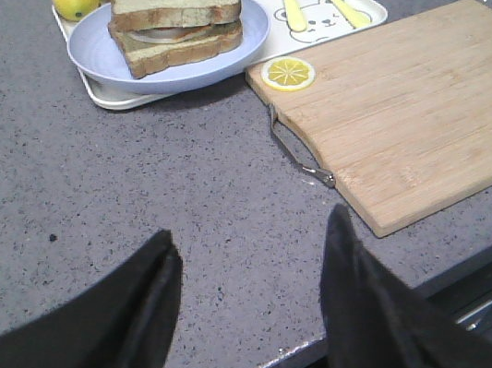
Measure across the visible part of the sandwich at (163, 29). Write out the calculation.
Physical size ≈ 14.9 cm
Edges: (110, 35), (240, 22)
Apparent size = √((240 − 110)² + (35 − 22)²) = 131 px
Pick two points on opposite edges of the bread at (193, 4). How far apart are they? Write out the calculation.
Physical size ≈ 13.3 cm
Edges: (112, 10), (240, 2)
Apparent size = √((240 − 112)² + (10 − 2)²) = 128 px
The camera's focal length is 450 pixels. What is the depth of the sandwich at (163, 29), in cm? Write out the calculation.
Depth = focal length × physical size / apparent size = 450 × 14.9 / 131 = 51.2 cm
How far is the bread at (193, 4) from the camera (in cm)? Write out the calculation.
Depth = focal length × physical size / apparent size = 450 × 13.3 / 128 = 46.8 cm
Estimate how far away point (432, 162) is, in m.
0.391
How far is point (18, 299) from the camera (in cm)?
32.4
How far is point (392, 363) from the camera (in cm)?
8.0
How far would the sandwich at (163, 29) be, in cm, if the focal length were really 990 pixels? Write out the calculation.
Depth = focal length × physical size / apparent size = 990 × 14.9 / 131 = 112.6 cm
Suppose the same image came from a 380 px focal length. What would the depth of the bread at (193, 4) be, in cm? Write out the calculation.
Depth = focal length × physical size / apparent size = 380 × 13.3 / 128 = 39.5 cm
